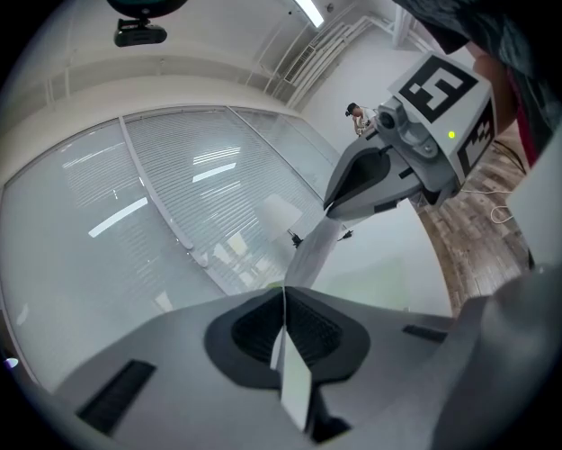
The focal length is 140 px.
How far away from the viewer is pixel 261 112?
1419 millimetres

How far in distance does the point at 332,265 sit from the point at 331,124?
9.404 feet

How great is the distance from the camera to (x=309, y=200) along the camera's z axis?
3.494 feet

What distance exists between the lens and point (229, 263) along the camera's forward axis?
1.805ft

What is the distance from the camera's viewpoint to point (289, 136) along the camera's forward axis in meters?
1.458

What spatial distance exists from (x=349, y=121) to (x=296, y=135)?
1.387 metres

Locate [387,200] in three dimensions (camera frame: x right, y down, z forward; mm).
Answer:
(94, -22, 101)

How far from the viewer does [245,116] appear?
3.788 ft

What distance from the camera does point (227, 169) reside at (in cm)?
75.2

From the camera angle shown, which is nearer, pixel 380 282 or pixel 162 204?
pixel 380 282

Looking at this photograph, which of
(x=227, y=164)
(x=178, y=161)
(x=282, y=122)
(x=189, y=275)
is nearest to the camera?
(x=189, y=275)

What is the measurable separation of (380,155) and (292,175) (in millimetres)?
1030

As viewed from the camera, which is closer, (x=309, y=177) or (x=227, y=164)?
(x=227, y=164)

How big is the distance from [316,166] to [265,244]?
3.883 ft

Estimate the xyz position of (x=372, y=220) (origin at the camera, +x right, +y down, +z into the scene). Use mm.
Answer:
(325, -14, 427)

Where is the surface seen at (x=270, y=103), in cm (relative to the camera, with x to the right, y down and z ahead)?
(-18.1, -200.6, 177.5)

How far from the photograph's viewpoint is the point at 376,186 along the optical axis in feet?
0.360

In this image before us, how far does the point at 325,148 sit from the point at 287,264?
7.170 ft

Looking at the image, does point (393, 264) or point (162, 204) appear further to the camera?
point (162, 204)

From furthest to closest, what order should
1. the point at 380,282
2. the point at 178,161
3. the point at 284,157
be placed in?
the point at 284,157 → the point at 178,161 → the point at 380,282

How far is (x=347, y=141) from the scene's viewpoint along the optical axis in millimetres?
2216

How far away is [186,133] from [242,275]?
94.9 centimetres

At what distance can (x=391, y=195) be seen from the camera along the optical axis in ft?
0.320
